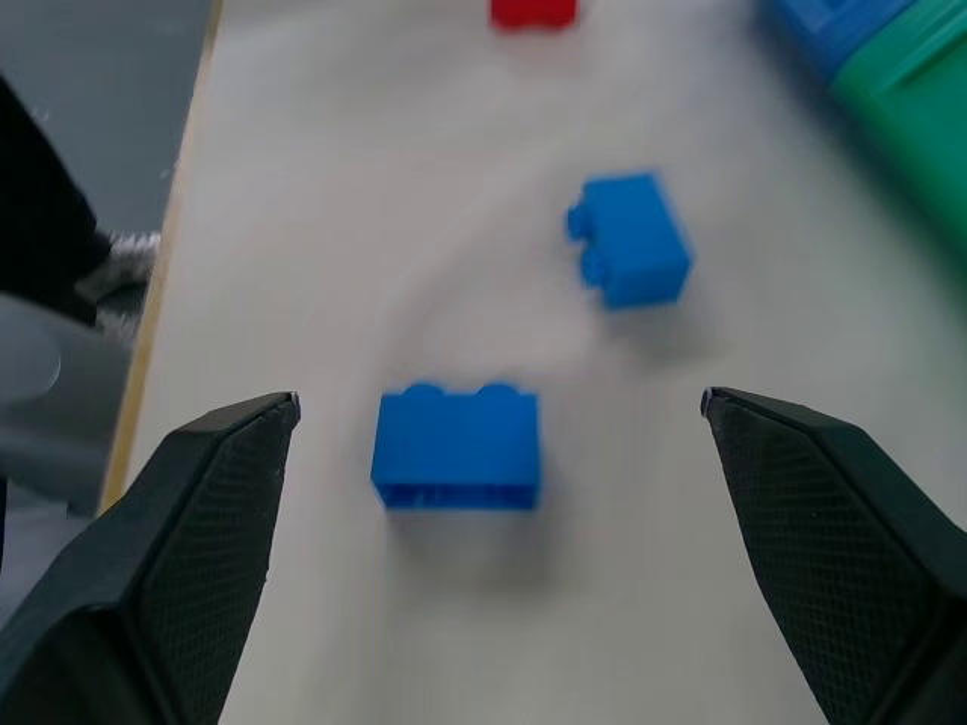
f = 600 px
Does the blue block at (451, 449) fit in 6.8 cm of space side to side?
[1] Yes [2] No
[1]

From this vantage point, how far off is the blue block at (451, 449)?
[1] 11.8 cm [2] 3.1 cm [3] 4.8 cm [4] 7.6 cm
[1]

